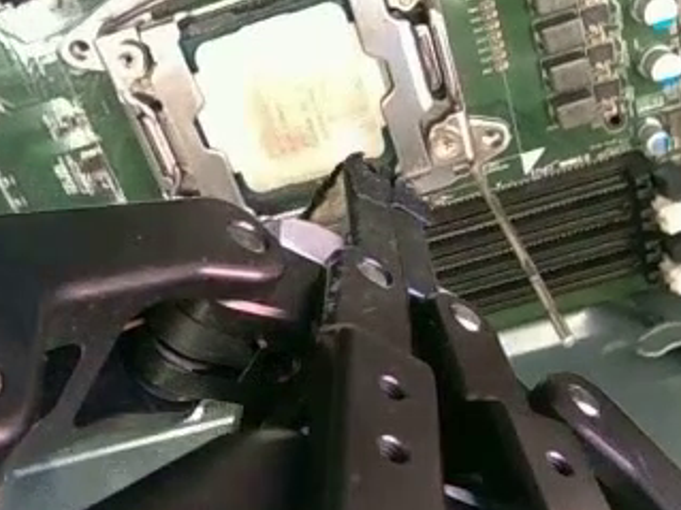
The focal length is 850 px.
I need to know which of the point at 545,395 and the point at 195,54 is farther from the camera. The point at 195,54.
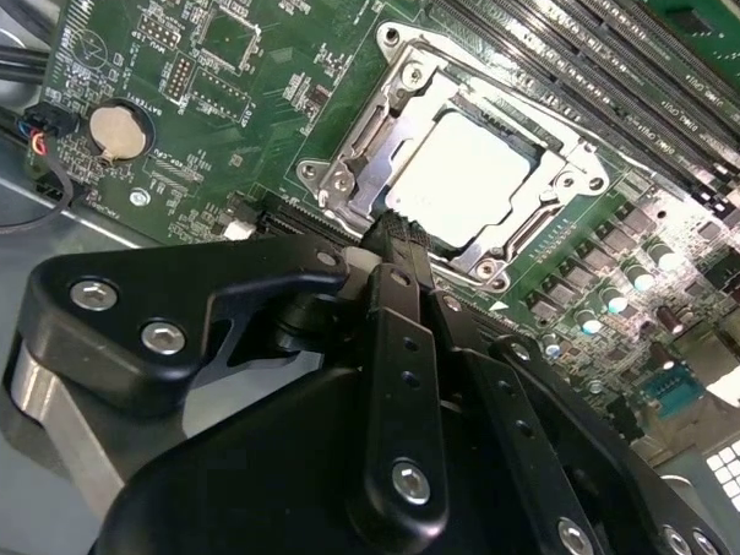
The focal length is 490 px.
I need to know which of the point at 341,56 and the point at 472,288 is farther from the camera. The point at 472,288.
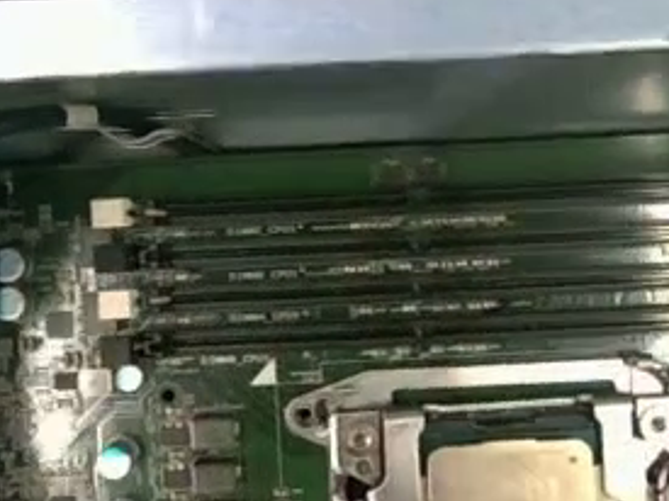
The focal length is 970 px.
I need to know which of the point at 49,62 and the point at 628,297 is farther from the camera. The point at 628,297.
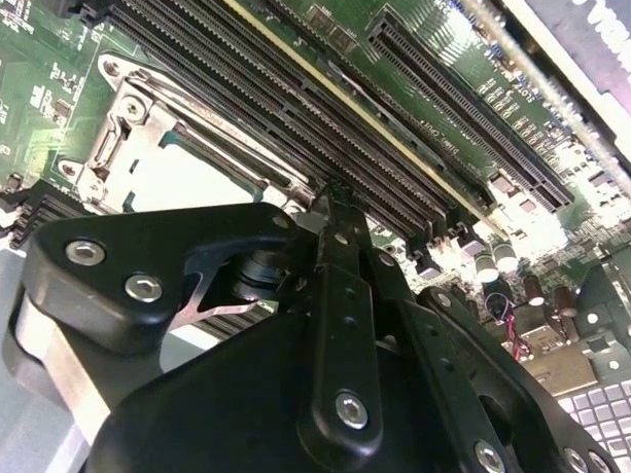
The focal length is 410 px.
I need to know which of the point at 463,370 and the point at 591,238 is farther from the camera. The point at 591,238.
